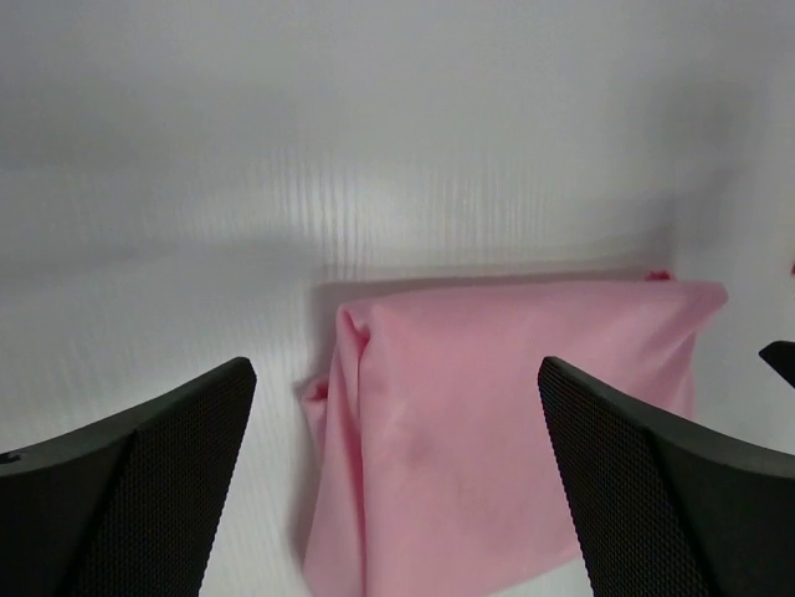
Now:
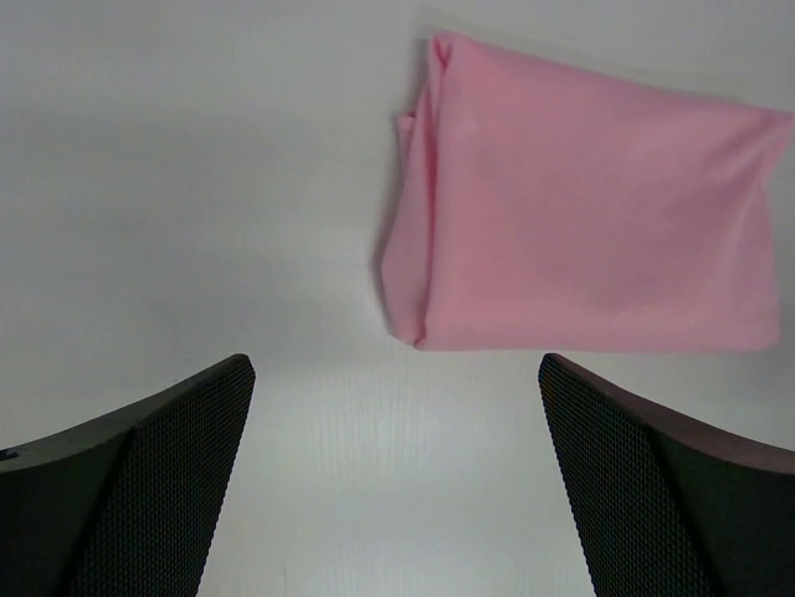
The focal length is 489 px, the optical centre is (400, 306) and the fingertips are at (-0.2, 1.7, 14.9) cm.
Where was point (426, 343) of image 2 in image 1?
out of view
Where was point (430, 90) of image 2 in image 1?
[344, 370]
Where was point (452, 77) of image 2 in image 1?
[375, 368]
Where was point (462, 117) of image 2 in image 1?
[391, 412]
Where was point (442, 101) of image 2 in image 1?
[363, 391]
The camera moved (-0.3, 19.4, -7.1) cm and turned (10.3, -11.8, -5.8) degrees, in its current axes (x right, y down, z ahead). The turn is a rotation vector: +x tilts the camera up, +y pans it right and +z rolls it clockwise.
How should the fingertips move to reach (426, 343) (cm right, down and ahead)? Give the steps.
In image 1: out of view, so can't triangulate
Depth ≈ 30.0 cm
Right of the camera = (x - centre x) * depth / focal length = (426 - 400) * 30.0 / 489 = 1.6 cm
Down from the camera = (y - centre y) * depth / focal length = (343 - 306) * 30.0 / 489 = 2.3 cm
From the fingertips = (right, down, depth) - fingertips = (1.6, 2.3, 30.0) - (-0.2, 1.7, 14.9) = (1.8, 0.6, 15.1) cm
Between the fingers? no
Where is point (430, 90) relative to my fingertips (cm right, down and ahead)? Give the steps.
In image 1: (344, 370)
Lens distortion: small
Corrected for the turn = (344, 370) rotated by (-10.3, 11.8, 5.8) degrees = (434, 461)
Disparity in y = 461 - 90 = 371 px
Pixels from centre = 461 - 306 = 155 px
Depth = (focal length * move down - pixels from centre * move ahead) / disparity = (489 * 19.4 - 155 * (-7.1)) / 371 = (9486.6 - (-1100.5)) / 371 = 10587.1 / 371 = 28.5 cm
Right of the camera = (x - centre x) * depth / focal length = (430 - 400) * 28.5 / 489 = 1.7 cm
Down from the camera = (y - centre y) * depth / focal length = (90 - 306) * 28.5 / 489 = -12.6 cm
From the fingertips = (right, down, depth) - fingertips = (1.7, -12.6, 28.5) - (-0.2, 1.7, 14.9) = (1.9, -14.3, 13.6) cm
Between the fingers? no
